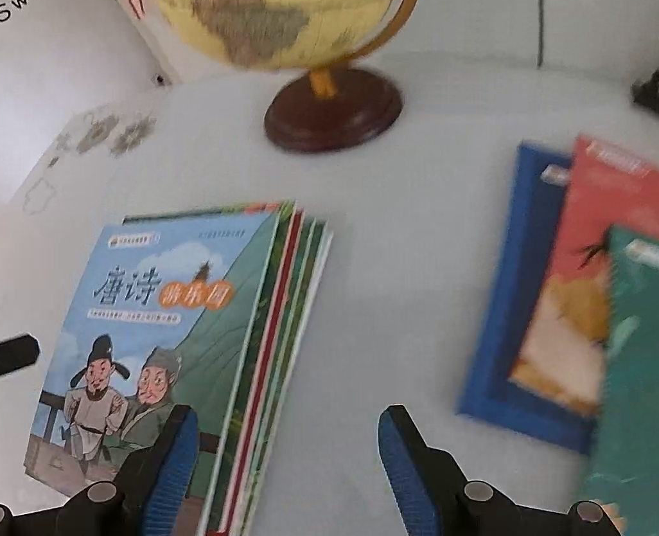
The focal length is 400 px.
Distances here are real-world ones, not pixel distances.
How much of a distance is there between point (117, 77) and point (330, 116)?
1.732 metres

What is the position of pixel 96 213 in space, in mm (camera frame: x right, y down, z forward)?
(-268, -70, 401)

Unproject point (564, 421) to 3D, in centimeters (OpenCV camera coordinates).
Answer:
(13.3, 7.9, 17.9)

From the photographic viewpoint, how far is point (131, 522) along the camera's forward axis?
0.060m

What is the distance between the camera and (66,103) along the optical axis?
4.278 feet

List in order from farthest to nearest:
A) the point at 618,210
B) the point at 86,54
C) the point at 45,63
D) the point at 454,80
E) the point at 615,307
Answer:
1. the point at 86,54
2. the point at 45,63
3. the point at 454,80
4. the point at 618,210
5. the point at 615,307

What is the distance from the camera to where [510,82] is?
0.350 m

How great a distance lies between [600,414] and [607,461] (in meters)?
0.027

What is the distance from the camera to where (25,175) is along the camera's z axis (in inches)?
46.50

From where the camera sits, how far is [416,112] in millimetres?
350

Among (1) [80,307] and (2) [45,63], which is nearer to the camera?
(1) [80,307]

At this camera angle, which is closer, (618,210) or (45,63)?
(618,210)

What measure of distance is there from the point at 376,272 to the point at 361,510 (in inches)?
5.98

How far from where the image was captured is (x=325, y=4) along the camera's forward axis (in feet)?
0.692

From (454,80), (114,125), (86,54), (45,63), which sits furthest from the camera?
(86,54)

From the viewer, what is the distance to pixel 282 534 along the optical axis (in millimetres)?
185

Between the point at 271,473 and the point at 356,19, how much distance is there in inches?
11.71

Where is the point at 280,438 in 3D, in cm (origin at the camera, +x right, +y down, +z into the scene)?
(-2.8, 10.1, 21.9)

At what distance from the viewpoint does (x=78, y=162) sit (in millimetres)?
499

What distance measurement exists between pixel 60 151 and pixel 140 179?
0.304 meters

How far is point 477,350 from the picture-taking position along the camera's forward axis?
216 millimetres

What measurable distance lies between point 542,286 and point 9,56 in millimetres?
1761

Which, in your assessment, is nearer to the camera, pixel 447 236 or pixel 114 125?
pixel 447 236
